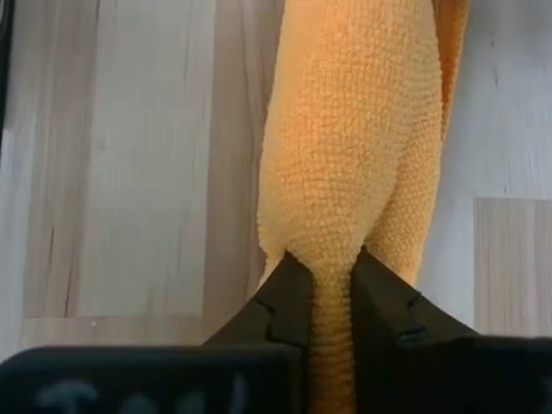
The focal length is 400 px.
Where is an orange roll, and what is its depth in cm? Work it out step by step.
Position in the image: (358, 144)
Edge pixels: (260, 174), (434, 199)
Size in the image = sqrt((434 - 260)**2 + (199 - 174)**2) = 176 px
Physical size ~ 4.6 cm
Depth = focal length * physical size / size in the image = 400 * 4.6 / 176 = 10.5 cm
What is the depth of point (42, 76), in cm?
9.6
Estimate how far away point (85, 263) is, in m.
0.096
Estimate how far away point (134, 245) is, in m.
0.098
